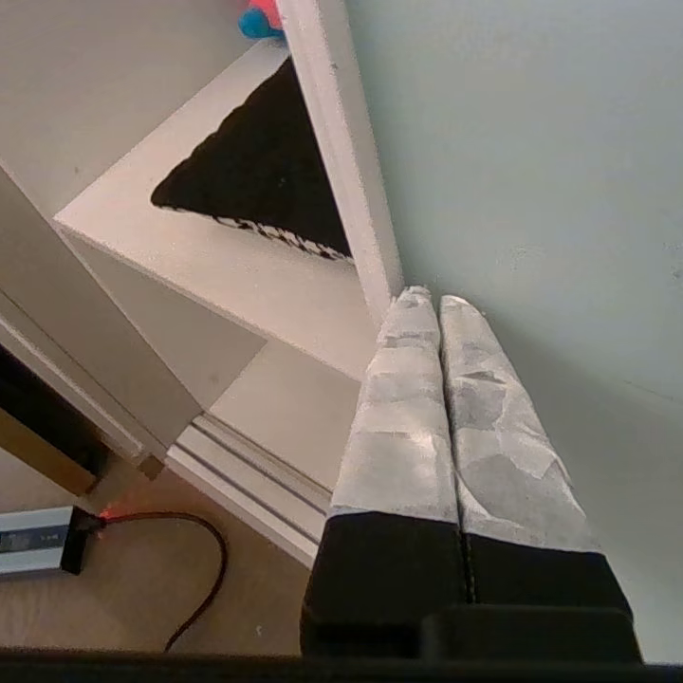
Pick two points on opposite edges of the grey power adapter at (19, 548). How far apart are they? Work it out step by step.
Actual size ≈ 10.7 cm
Edge pixels: (16, 513), (22, 576)
Apparent size = √((22 − 16)² + (576 − 513)²) = 63 px
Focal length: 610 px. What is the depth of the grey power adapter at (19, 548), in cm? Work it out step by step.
Distance from the camera = focal length × actual size ÷ apparent size = 610 × 10.7 ÷ 63 = 103.6 cm
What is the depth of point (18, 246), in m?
0.68
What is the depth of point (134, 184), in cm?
68.5
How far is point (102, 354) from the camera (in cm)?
83.3
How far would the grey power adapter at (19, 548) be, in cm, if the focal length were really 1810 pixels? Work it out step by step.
Distance from the camera = focal length × actual size ÷ apparent size = 1810 × 10.7 ÷ 63 = 307.4 cm
